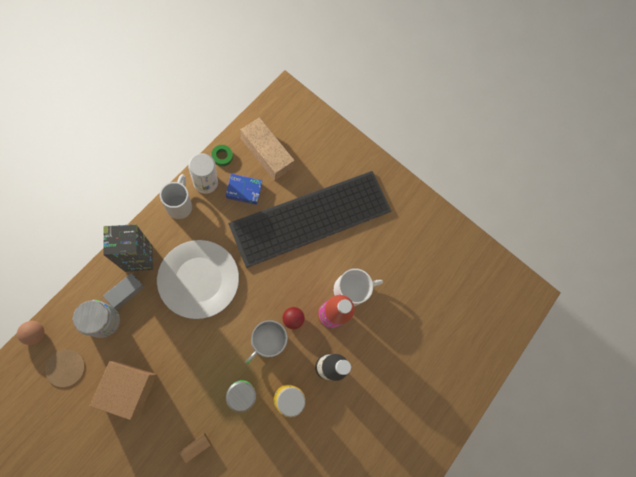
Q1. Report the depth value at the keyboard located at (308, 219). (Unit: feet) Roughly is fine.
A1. Close to 4 ft.

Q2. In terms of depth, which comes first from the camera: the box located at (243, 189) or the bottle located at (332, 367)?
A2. It looks like the bottle is nearer.

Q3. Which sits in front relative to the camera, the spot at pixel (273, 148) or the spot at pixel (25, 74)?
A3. The spot at pixel (273, 148), I think.

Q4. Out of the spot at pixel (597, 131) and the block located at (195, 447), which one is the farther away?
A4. The spot at pixel (597, 131) is further.

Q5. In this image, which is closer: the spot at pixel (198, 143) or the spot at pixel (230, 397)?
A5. The spot at pixel (230, 397).

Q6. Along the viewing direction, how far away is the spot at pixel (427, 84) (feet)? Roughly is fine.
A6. It's 8 ft away.

